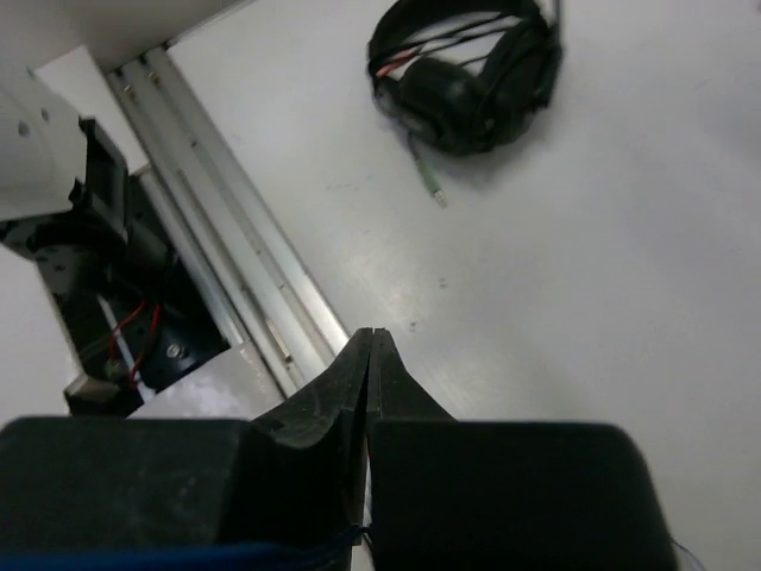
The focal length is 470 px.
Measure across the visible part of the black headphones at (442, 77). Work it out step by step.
True span ≈ 15.3 cm
Opposite edges: (370, 77), (557, 77)
Span in pixels = 557 - 370 = 187 px
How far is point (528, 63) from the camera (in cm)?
35.6
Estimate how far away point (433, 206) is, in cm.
39.2
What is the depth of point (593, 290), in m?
0.352
